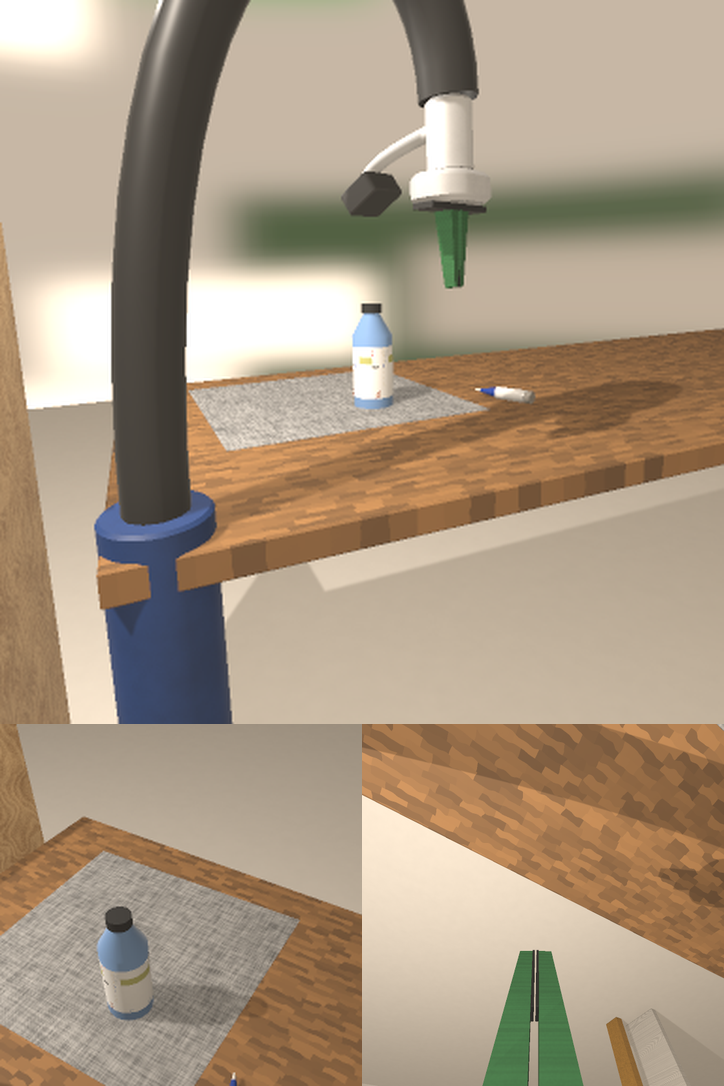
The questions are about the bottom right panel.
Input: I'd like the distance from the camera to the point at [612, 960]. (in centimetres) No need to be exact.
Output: Around 170 cm.
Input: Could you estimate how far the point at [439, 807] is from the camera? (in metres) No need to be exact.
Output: Around 0.24 m.
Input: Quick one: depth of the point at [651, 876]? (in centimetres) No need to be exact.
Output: Around 30 cm.
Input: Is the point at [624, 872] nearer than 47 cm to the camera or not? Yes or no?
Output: Yes.
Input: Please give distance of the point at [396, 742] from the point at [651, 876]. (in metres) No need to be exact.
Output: Around 0.32 m.
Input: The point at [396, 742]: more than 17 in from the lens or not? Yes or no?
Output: No.
